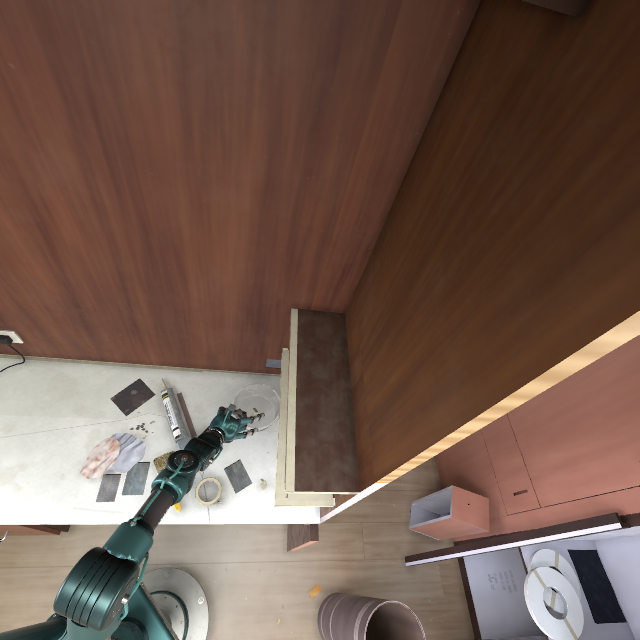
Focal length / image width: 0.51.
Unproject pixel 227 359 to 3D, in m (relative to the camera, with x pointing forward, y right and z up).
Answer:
(1.581, -0.427, -0.182)

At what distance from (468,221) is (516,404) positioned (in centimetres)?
29.9

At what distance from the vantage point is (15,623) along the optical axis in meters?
1.556

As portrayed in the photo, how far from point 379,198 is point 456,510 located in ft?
5.278

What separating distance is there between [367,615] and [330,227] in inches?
52.78

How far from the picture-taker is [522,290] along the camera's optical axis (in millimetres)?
437

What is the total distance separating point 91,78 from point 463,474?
2.411 m

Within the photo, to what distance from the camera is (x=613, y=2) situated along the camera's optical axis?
13.95 inches

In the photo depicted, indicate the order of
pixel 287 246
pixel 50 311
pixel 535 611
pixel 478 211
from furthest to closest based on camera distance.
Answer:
pixel 535 611, pixel 50 311, pixel 287 246, pixel 478 211

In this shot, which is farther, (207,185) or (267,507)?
(267,507)

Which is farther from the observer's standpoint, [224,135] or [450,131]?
[224,135]

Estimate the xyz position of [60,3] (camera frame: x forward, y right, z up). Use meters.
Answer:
(0.594, -0.450, 0.548)

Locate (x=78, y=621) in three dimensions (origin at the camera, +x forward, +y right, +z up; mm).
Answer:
(612, -431, -538)

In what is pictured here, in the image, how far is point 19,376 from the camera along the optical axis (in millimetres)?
1463

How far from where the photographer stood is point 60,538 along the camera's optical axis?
5.776 ft

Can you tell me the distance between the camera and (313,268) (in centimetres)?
112.3

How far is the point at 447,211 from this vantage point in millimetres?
641

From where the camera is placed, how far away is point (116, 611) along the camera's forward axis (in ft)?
2.116

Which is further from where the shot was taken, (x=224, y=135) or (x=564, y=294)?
(x=224, y=135)

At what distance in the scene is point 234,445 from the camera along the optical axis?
1.476 m

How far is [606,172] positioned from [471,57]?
0.421m

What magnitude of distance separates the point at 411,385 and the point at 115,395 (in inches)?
53.22

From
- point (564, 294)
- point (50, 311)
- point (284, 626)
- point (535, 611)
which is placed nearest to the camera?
point (564, 294)
